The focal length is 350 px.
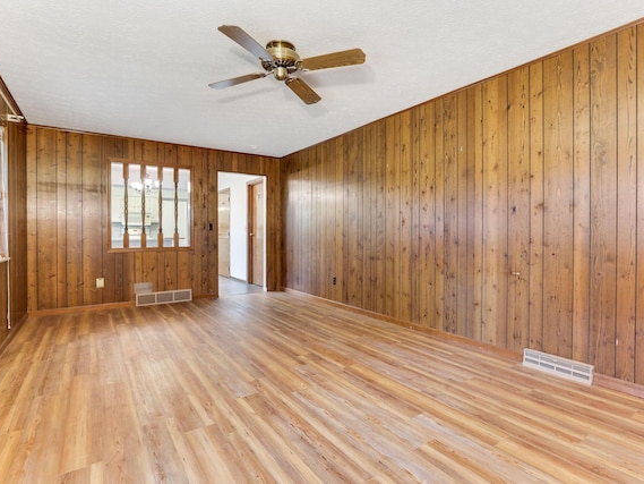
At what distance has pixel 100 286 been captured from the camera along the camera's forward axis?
4959mm

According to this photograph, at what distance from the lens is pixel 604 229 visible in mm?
2442

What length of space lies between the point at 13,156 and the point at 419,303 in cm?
464

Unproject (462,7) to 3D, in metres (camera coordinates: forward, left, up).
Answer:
(2.14, -0.88, 1.46)

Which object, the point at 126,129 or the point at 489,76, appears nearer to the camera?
the point at 489,76

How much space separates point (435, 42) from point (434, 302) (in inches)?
95.0

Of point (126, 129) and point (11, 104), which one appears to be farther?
point (126, 129)

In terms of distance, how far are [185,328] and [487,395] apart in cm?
312

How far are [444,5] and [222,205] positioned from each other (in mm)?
6971

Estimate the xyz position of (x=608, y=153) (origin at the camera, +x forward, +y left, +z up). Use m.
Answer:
(2.43, -2.04, 0.63)

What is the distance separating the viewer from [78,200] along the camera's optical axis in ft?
15.9

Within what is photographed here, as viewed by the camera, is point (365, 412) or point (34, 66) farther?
point (34, 66)

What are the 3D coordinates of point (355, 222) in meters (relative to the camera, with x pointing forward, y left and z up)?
(4.76, -0.47, 0.26)

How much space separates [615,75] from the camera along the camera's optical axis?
239 centimetres

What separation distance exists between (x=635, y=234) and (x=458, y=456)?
6.32ft

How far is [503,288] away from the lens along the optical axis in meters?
3.05

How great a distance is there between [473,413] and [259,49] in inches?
105

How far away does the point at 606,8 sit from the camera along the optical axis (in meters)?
2.14

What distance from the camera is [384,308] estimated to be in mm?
4305

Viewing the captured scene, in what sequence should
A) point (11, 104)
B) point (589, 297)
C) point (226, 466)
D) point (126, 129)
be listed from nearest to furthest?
point (226, 466)
point (589, 297)
point (11, 104)
point (126, 129)

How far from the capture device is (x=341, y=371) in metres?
2.72

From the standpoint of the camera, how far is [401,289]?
4068 millimetres

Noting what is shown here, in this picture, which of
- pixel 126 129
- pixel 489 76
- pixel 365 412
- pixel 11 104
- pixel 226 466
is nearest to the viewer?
pixel 226 466
